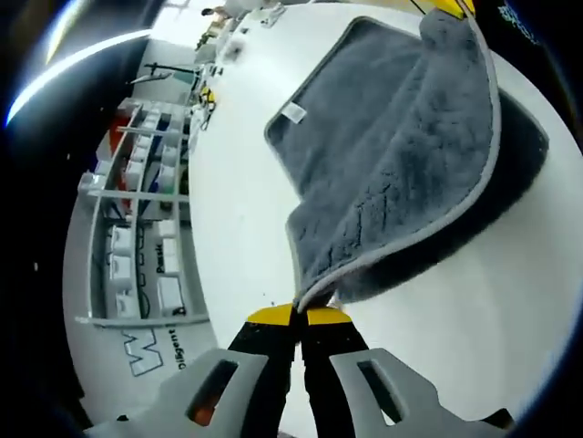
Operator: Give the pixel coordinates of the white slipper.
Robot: I can't see the white slipper here.
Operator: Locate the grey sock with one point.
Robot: I can't spot any grey sock.
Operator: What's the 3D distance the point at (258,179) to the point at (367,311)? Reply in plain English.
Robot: That's roughly 35.3 cm.
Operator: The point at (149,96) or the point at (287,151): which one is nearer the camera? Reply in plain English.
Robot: The closer one is the point at (287,151).
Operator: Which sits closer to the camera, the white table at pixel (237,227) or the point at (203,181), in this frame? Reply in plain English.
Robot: The white table at pixel (237,227) is nearer the lens.
